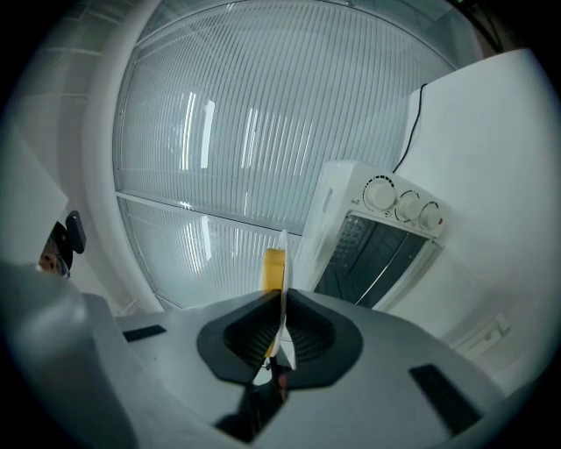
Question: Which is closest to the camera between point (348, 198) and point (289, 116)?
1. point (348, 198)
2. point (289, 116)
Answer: 1. point (348, 198)

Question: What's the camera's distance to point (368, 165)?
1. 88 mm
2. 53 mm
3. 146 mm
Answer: 3. 146 mm

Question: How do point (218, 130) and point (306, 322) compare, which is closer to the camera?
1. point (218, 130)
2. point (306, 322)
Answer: 2. point (306, 322)

